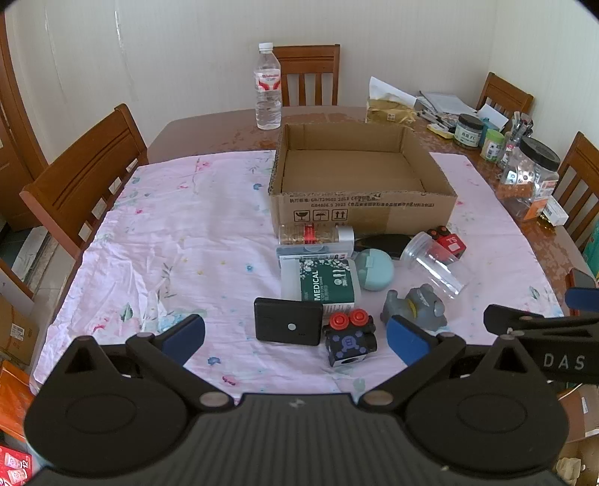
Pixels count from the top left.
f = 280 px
1. How far into the scene is the spot at (432, 118), counting from the camera? A rough figure will do.
Around 0.69 m.
2. Estimate the distance between the camera and the spot at (406, 61). A rough figure will do.
Around 1.14 m.
3. Depth estimate for the spot at (226, 67), please. A rough figure will do.
Around 1.14 m.
4. Depth reading at the spot at (293, 377)? A rough figure will do.
Around 0.26 m.
